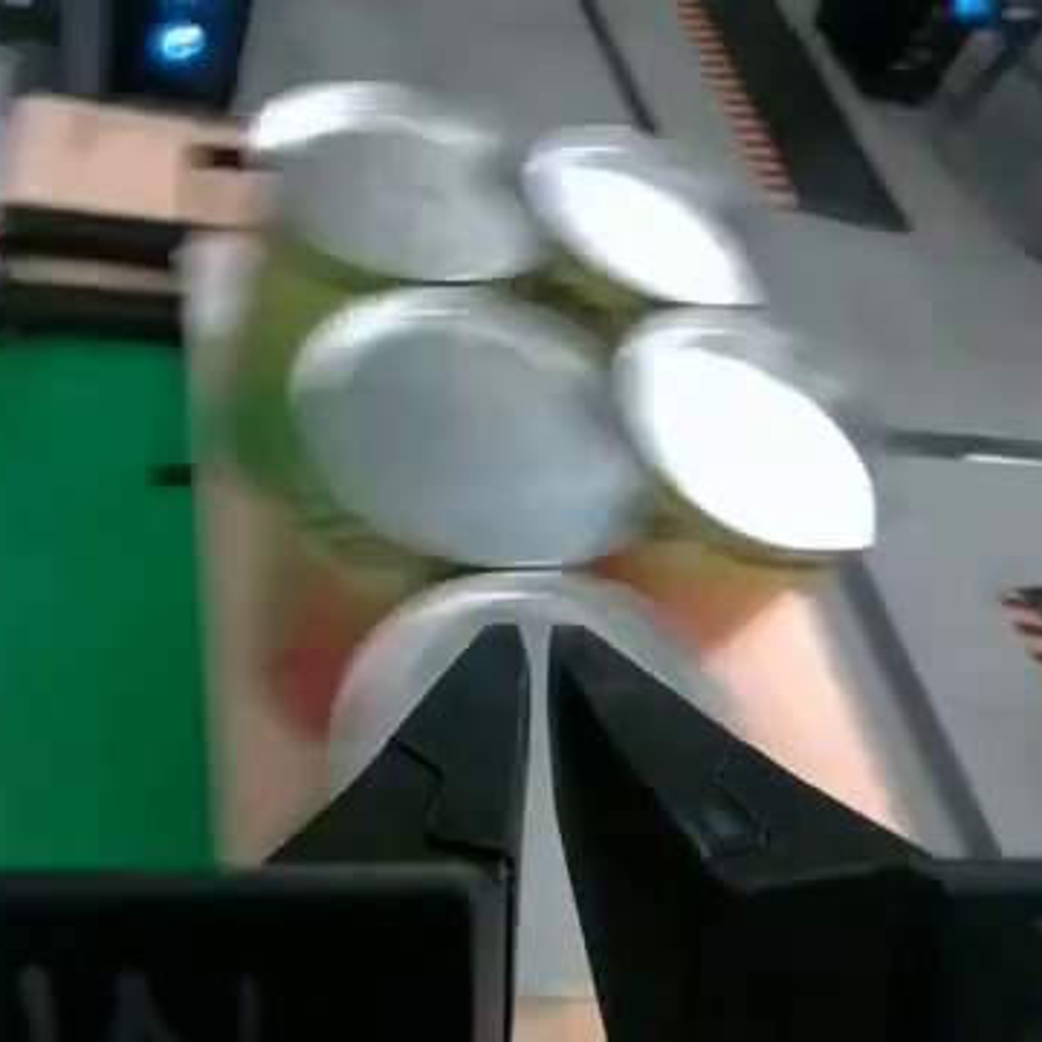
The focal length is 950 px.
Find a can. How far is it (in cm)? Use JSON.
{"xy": [742, 421], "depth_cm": 20.5}
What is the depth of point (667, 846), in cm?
6.3
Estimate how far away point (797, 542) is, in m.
0.190
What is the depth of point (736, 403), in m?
0.207
